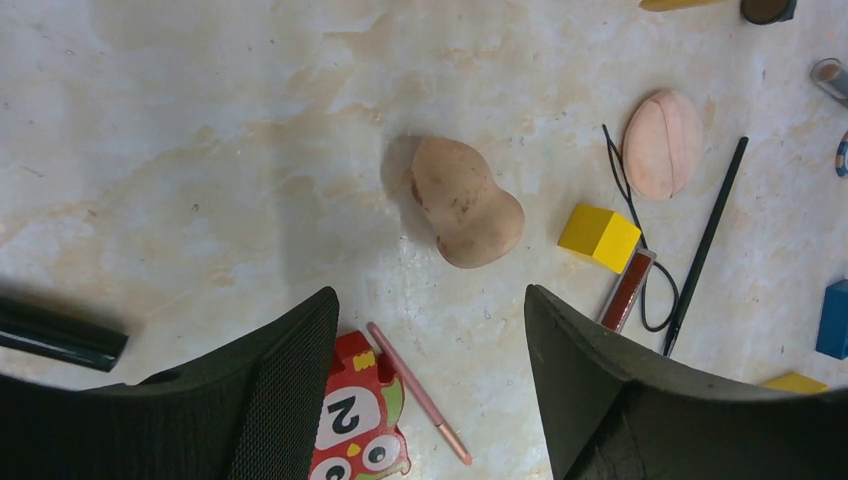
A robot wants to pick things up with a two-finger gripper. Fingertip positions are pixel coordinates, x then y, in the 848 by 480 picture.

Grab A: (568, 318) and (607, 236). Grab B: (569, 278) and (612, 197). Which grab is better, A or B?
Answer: B

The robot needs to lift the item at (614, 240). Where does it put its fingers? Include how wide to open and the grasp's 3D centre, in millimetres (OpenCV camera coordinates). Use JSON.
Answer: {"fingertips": [[563, 299], [616, 172]], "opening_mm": 73, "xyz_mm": [85, -2, 231]}

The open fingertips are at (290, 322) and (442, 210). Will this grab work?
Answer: No

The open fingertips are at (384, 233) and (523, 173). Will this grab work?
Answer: Yes

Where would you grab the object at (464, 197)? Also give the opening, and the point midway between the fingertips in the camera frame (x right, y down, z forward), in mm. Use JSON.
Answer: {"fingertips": [[399, 229], [508, 166]], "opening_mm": 59, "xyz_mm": [11, -19, 190]}

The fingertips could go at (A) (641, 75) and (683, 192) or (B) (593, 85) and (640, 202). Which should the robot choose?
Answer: A

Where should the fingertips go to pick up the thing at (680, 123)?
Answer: [[647, 215], [666, 71]]

